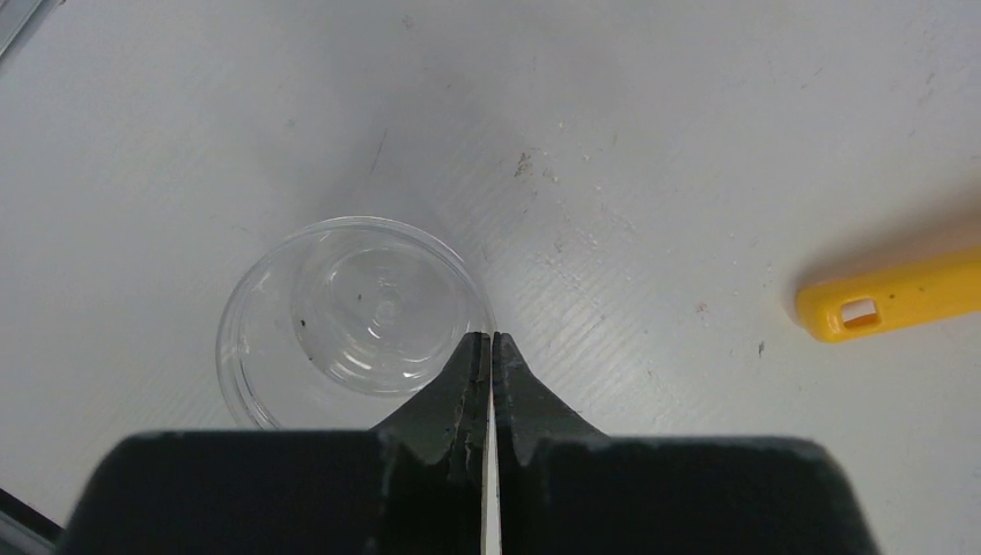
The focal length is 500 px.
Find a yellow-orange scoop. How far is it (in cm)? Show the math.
Pixel: (914, 294)
Endpoints: (886, 269), (900, 328)
Apparent size = sqrt((900 - 886)^2 + (328 - 269)^2) = 61 px
Real size ≈ 2.3 cm
Depth = focal length * real size / apparent size = 500 * 2.3 / 61 = 18.9 cm
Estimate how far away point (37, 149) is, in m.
0.185
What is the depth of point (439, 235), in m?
0.201
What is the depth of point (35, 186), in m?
0.188
